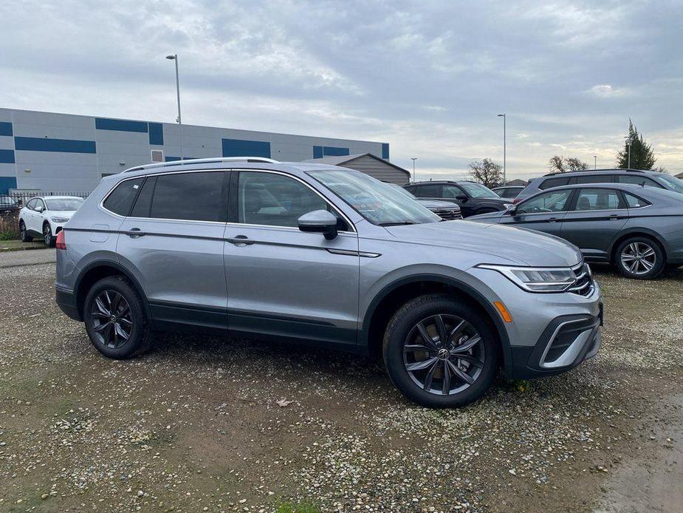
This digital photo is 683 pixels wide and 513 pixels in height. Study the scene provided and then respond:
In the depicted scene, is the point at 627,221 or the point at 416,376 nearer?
the point at 416,376

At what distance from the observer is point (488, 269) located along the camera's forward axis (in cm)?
334

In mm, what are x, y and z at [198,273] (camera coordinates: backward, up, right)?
(-4270, -140, -1159)

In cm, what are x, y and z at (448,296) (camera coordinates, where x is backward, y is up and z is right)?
(-349, -27, 71)

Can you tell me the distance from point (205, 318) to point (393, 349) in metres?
1.63

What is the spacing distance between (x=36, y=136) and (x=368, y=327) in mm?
45467

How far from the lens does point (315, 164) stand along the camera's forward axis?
176 inches

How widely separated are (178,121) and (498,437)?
3295cm

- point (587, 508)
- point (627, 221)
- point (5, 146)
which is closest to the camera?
point (587, 508)

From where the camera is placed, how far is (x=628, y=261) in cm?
805

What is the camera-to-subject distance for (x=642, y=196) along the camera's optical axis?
26.5 feet

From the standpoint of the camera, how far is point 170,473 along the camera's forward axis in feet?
9.54

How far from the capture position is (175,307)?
173 inches

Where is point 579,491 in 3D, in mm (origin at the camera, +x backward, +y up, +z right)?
(-2658, -1185, 1198)

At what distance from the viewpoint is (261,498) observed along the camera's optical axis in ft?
8.75

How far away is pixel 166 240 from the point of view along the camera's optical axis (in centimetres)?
445

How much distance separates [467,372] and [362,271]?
972mm

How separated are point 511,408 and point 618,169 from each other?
28.6 ft

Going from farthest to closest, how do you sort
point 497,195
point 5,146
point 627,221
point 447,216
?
point 5,146 → point 497,195 → point 447,216 → point 627,221

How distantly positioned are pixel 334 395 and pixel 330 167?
1944 mm

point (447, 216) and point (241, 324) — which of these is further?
point (447, 216)

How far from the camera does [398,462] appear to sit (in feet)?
9.71

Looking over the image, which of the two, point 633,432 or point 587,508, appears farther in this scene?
point 633,432
